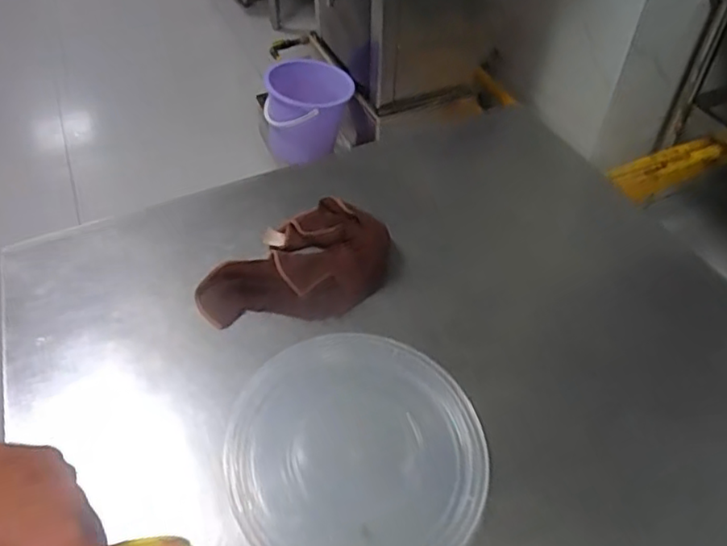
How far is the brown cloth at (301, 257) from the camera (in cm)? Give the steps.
Edge pixels: (216, 328), (383, 224)
Actual size ≈ 23.3 cm
Size in the image = √((383 - 216)² + (328 - 224)²) = 197 px
Focal length ≈ 630 px
Depth = focal length · actual size / size in the image = 630 · 23.3 / 197 = 74.5 cm
